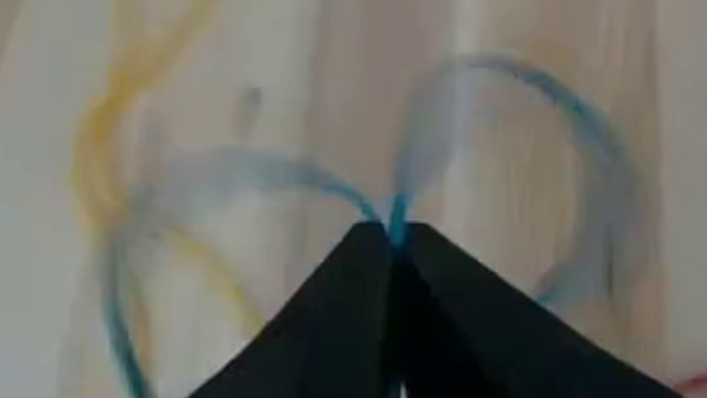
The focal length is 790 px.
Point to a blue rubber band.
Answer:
[555, 141]

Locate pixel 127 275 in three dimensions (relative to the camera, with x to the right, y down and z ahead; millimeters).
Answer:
(-55, 18, 190)

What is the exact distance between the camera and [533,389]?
0.07 metres

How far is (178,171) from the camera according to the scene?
0.20 metres

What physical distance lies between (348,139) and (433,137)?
0.02 meters

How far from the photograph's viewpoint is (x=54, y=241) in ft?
0.65

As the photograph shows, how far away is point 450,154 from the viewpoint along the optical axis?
0.18 meters

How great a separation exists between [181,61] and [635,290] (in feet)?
0.41

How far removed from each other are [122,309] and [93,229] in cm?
2.3

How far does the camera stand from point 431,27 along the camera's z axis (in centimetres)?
18.7

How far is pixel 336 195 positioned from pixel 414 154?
0.066 ft

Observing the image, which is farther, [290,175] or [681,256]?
[290,175]

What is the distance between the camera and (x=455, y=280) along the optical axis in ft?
0.29

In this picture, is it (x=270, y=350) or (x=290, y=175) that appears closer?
(x=270, y=350)

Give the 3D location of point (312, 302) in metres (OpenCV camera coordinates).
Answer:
(-0.004, 0.010, 0.082)

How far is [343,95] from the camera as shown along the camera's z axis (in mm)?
188

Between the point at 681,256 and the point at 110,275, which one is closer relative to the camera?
the point at 681,256

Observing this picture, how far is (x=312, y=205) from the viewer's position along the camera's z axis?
0.597 feet
